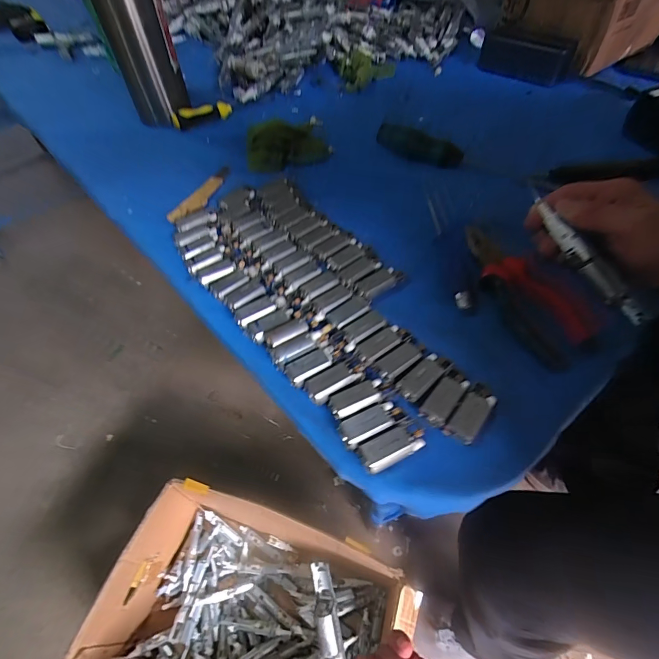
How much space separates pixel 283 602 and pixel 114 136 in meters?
0.828

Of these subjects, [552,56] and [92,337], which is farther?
[92,337]

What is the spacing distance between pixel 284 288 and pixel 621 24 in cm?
63.5

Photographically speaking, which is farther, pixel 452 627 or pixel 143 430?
pixel 143 430

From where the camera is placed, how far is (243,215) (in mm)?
404

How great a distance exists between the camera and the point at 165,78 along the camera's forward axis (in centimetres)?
52.4

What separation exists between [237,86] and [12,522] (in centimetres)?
99.9

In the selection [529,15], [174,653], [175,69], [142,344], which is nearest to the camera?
[175,69]

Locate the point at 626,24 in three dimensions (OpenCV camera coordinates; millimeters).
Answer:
(425, -436, 547)

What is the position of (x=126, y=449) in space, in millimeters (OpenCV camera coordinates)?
(-488, 289, 919)

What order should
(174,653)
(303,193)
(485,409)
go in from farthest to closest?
(174,653) → (303,193) → (485,409)

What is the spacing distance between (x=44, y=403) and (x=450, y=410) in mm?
1089

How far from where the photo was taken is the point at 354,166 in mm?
472

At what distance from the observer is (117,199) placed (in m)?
0.456

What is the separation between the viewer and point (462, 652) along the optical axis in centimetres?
63.5

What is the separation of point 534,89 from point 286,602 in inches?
37.82

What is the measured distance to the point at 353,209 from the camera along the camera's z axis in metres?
0.426

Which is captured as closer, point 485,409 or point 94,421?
point 485,409

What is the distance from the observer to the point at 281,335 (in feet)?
1.003

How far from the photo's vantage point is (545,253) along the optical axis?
1.105 feet

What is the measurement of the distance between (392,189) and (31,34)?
879mm

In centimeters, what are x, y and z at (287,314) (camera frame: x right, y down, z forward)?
(-3.7, -1.3, 33.1)

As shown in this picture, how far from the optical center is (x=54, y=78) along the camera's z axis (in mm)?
691
